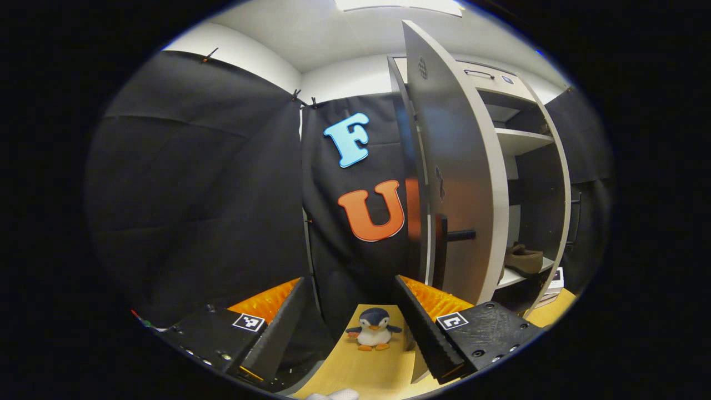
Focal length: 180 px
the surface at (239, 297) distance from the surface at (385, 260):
82.7 cm.
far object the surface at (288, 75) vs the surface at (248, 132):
The surface at (288, 75).
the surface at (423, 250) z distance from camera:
36.4 cm.
